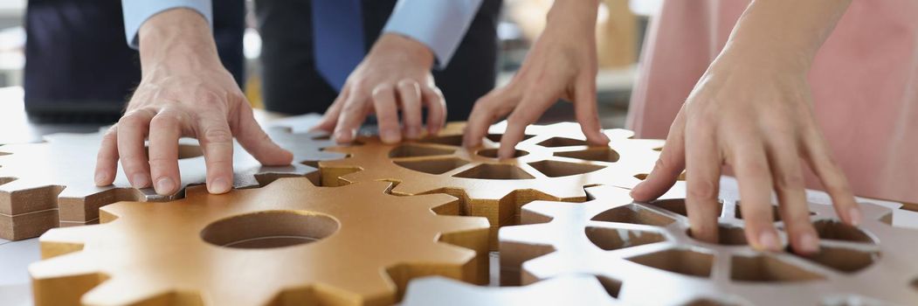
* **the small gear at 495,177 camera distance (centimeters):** 86.1
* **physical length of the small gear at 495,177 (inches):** 11.0
